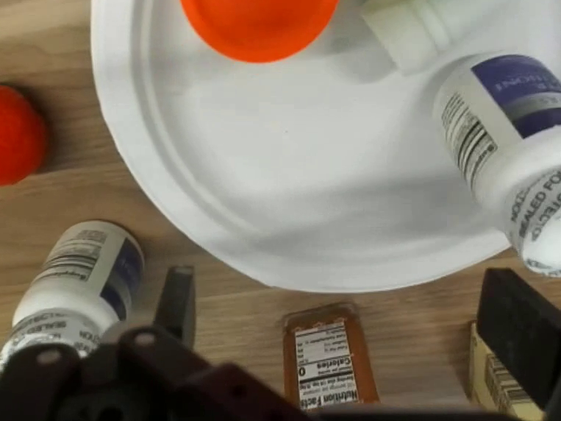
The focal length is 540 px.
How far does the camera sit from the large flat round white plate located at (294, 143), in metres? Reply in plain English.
From the viewpoint of this photo, the large flat round white plate located at (294, 143) is 0.251 m away.
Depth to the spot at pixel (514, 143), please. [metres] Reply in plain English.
The spot at pixel (514, 143) appears at a camera distance of 0.171 m.
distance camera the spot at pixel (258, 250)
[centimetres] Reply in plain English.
Seen from the camera, the spot at pixel (258, 250) lies at a depth of 26.1 cm.
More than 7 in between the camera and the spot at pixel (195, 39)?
yes
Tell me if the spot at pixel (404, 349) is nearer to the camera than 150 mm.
no
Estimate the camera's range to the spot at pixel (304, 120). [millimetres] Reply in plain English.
The spot at pixel (304, 120) appears at a camera distance of 246 mm.
